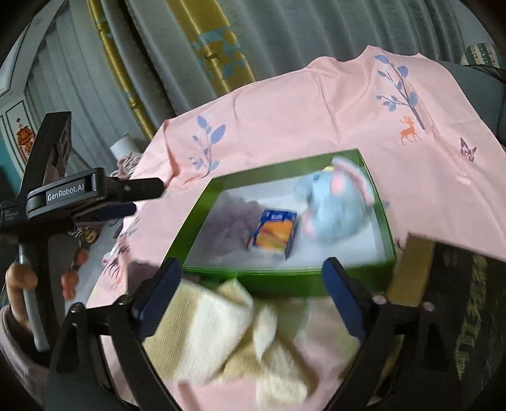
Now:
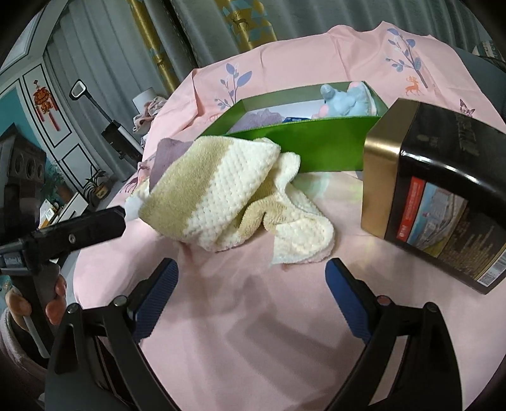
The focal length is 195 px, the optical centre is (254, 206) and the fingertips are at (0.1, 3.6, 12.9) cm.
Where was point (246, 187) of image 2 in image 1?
[223, 349]
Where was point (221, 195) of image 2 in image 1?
[200, 355]
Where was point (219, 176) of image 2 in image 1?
[195, 335]
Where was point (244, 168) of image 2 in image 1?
[218, 330]
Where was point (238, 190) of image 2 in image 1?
[216, 352]
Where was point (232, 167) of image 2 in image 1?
[206, 328]
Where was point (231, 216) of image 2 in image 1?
[214, 369]
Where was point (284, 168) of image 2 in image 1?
[260, 328]
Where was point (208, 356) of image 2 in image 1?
out of view
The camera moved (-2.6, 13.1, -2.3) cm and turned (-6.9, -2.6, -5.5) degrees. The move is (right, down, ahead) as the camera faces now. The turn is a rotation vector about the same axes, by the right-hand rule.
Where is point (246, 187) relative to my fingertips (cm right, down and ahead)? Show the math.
Match in image 1: (223, 349)
Lens distortion: too large to triangulate
Depth by eye ≈ 18.3 cm
Right of the camera = (x - centre x) · depth / focal length = (246 - 254) · 18.3 / 195 = -0.8 cm
Down from the camera = (y - centre y) · depth / focal length = (187 - 206) · 18.3 / 195 = -1.8 cm
From the fingertips = (right, down, depth) - fingertips = (-0.8, -1.8, 18.3) - (0.1, 3.6, 12.9) = (-0.9, -5.4, 5.4) cm
Between the fingers? no
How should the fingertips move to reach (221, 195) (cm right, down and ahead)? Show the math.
Match in image 1: (200, 355)
Lens distortion: too large to triangulate
Depth by eye ≈ 18.4 cm
Right of the camera = (x - centre x) · depth / focal length = (221 - 254) · 18.4 / 195 = -3.1 cm
Down from the camera = (y - centre y) · depth / focal length = (195 - 206) · 18.4 / 195 = -1.0 cm
From the fingertips = (right, down, depth) - fingertips = (-3.1, -1.0, 18.4) - (0.1, 3.6, 12.9) = (-3.2, -4.6, 5.5) cm
Between the fingers? no
